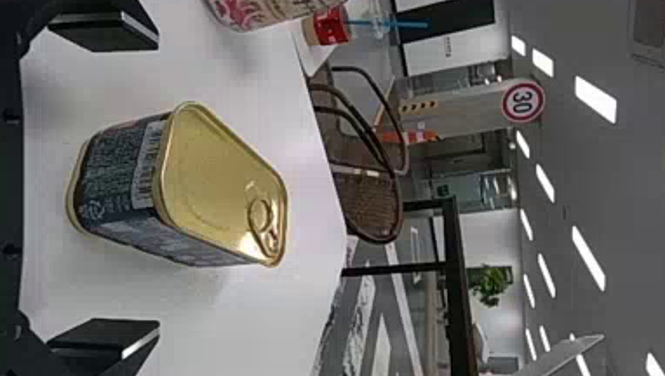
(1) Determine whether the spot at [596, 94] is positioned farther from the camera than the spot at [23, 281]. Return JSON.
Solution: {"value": true}
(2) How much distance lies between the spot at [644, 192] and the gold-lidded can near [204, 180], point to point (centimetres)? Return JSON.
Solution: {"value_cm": 435}
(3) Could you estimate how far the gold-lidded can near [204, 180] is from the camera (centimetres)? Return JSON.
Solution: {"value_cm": 16}
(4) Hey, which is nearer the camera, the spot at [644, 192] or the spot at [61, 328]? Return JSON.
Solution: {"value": "spot at [61, 328]"}
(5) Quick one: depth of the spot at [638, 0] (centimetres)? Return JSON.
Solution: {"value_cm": 306}
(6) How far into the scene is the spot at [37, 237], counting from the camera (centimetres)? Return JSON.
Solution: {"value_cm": 14}
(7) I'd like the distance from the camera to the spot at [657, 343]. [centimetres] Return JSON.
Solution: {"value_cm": 348}
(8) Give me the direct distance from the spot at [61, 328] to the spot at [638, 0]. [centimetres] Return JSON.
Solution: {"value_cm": 427}
